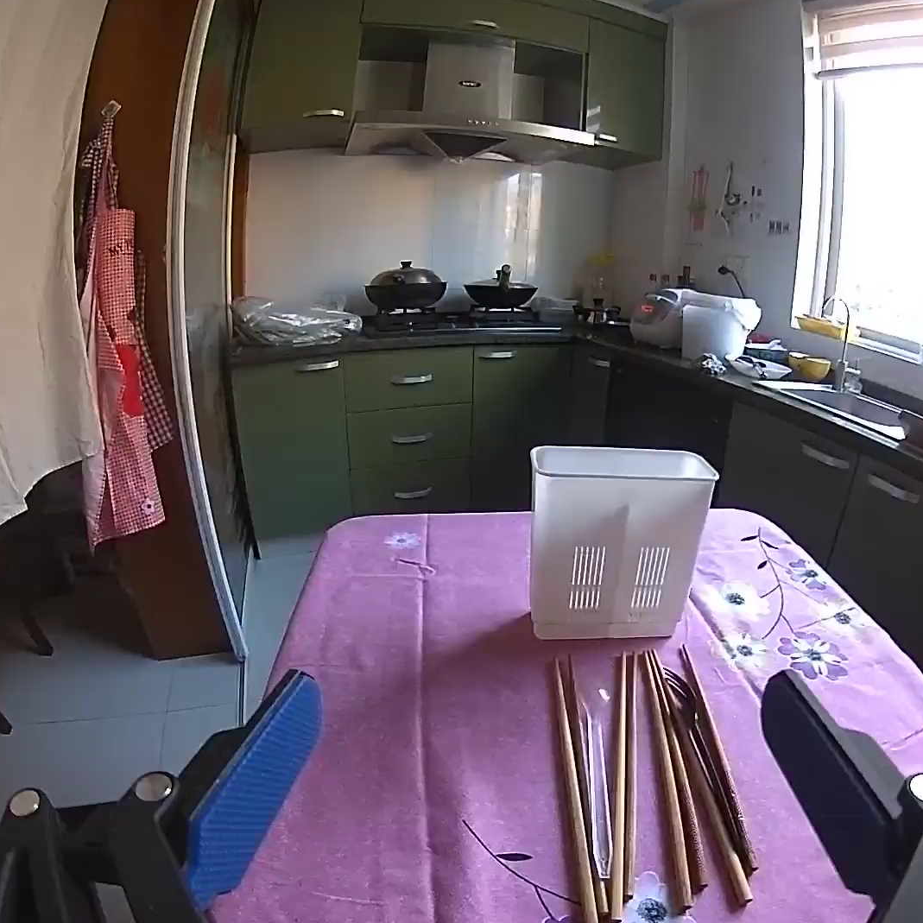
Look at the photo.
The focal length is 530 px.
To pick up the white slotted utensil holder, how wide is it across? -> 14 centimetres
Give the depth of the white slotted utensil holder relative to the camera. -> 42 centimetres
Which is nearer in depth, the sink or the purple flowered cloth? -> the purple flowered cloth
